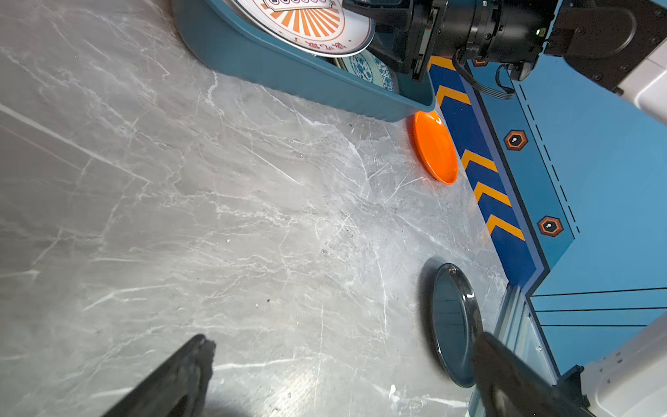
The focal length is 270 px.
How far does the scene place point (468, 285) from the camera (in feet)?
1.456

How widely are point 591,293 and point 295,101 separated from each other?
730 millimetres

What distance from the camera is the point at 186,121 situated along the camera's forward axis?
216 mm

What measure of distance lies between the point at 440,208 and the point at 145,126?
441 mm

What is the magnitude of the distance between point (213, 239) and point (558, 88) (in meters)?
0.686

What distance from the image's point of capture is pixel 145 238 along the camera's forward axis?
0.594ft

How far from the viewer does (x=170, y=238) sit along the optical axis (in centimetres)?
19.1

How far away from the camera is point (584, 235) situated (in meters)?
0.564

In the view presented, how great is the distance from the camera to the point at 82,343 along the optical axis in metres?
0.152

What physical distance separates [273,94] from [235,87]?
1.63 inches

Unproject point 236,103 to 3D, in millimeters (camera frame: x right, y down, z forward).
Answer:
(-90, -91, 250)

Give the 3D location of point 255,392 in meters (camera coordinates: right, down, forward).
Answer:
(-0.056, 0.123, 0.204)

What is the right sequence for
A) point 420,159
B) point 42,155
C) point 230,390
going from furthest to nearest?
point 420,159 → point 230,390 → point 42,155

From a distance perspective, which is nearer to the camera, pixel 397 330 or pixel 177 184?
pixel 177 184

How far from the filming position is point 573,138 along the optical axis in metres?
0.535

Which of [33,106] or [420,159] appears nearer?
[33,106]

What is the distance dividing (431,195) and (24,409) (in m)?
0.477

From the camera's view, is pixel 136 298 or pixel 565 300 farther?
pixel 565 300

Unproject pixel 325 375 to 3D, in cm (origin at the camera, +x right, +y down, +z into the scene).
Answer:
(-0.6, 13.5, 24.5)

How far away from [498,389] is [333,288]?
198 mm

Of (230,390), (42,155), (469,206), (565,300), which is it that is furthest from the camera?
(565,300)

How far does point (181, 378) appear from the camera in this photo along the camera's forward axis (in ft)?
0.252

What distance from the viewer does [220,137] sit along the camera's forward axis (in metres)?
0.232
